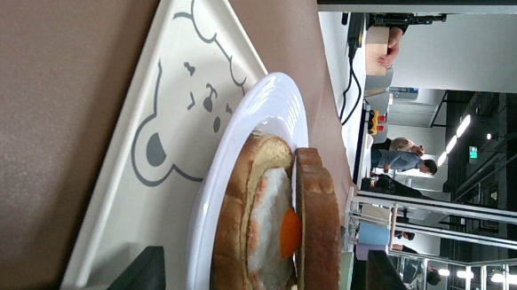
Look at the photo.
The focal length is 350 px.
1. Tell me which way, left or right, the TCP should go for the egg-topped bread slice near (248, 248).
Left, judging by the image.
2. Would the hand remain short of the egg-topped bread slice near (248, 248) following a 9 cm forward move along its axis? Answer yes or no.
No.
